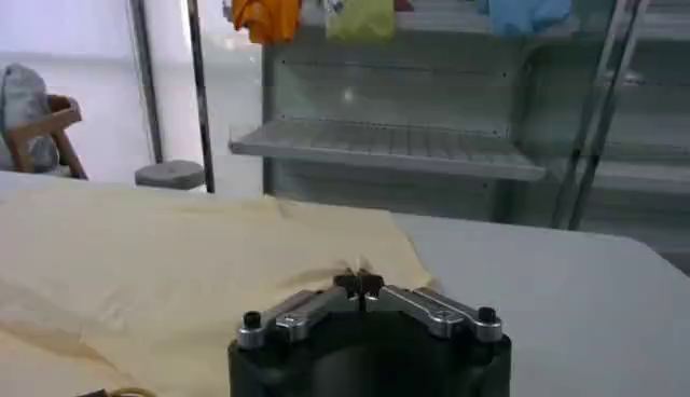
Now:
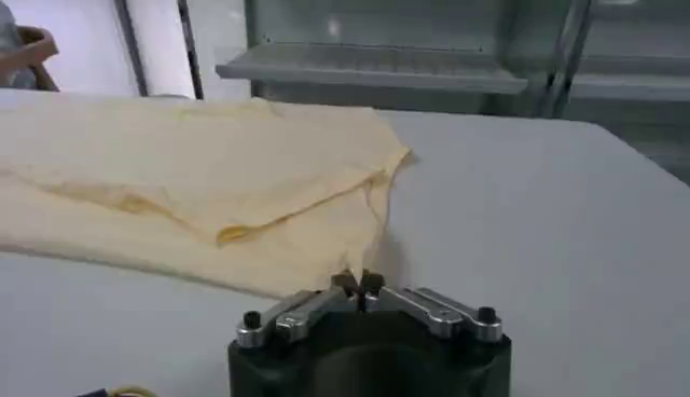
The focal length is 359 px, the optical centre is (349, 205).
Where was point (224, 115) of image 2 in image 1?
[226, 215]
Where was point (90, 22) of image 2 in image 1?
[116, 93]
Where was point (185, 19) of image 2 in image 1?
[202, 95]
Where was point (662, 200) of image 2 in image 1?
out of view
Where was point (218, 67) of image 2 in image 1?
[231, 143]
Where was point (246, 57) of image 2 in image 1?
[260, 133]
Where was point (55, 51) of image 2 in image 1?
[79, 119]
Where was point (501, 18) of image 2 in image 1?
[515, 103]
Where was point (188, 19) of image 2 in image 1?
[204, 95]
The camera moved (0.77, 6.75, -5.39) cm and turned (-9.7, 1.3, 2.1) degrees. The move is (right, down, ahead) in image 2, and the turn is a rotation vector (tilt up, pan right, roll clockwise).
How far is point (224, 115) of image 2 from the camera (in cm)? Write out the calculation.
Same point in image 1: (226, 215)
Lens distortion: small
With the camera's turn undone = (226, 215) rotated by (9.7, -1.3, -2.1) degrees = (215, 158)
Parallax in y = 158 - 115 = 43 px
Pixels from centre = 158 - 205 = -47 px
Depth = (focal length * move down - pixels from centre * move ahead) / parallax = (359 * 6.75 - (-47) * (-5.39)) / 43 = (2423.25 - 253.33) / 43 = 2169.92 / 43 = 50.5 cm
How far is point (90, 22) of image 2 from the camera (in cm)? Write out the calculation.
Same point in image 1: (116, 93)
Lens distortion: small
With the camera's turn undone = (116, 93) rotated by (9.7, -1.3, -2.1) degrees = (82, 29)
Parallax in x = 82 - 90 = -8 px, too small to triangulate
Depth ≈ 166.9 cm
